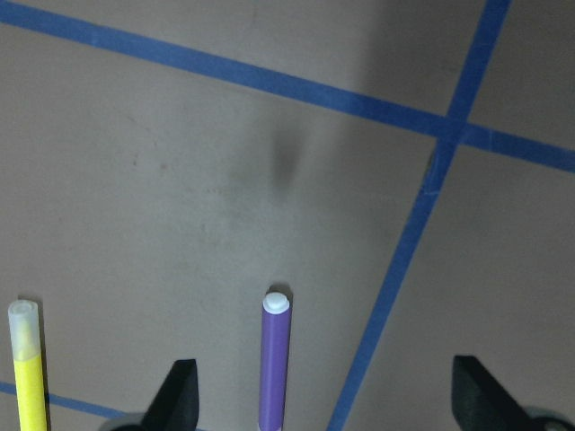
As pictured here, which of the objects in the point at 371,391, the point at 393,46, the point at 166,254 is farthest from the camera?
the point at 371,391

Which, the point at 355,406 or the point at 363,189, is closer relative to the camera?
the point at 363,189

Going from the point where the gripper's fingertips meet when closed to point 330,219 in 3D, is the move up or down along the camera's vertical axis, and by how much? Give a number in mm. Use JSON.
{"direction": "up", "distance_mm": 56}

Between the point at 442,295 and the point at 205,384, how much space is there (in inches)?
6.21

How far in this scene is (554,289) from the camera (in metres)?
0.224

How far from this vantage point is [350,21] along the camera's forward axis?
0.589ft

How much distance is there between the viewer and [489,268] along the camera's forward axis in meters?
0.222

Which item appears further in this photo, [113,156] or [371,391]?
[371,391]

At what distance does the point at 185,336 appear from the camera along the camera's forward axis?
254 millimetres

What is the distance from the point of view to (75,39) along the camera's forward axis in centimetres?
19.0

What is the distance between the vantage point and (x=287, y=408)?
0.272m

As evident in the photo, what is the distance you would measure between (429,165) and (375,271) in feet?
0.209

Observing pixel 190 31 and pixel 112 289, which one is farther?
pixel 112 289

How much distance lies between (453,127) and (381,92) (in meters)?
0.037

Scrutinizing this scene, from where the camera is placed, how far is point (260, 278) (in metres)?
0.234

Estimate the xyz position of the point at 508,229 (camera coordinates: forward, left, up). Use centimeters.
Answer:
(21.2, -11.2, -0.6)

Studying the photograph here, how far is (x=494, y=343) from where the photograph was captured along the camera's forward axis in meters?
0.241

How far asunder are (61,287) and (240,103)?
155 mm

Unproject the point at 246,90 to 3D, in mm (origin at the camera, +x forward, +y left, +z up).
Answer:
(194, 20, 59)

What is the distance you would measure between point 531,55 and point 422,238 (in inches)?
3.79

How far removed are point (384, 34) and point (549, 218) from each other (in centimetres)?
12.3

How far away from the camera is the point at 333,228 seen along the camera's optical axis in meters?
0.219

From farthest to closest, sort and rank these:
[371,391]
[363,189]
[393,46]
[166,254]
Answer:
1. [371,391]
2. [166,254]
3. [363,189]
4. [393,46]

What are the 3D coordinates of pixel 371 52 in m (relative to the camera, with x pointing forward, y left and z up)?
(0.184, -0.036, 0.073)

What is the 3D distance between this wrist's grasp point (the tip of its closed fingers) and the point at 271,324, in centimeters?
7.3

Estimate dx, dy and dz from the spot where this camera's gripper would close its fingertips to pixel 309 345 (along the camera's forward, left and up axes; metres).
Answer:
(0.090, 0.001, -0.020)

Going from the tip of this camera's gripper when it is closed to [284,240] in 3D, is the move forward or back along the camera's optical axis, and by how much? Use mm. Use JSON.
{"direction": "forward", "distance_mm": 63}
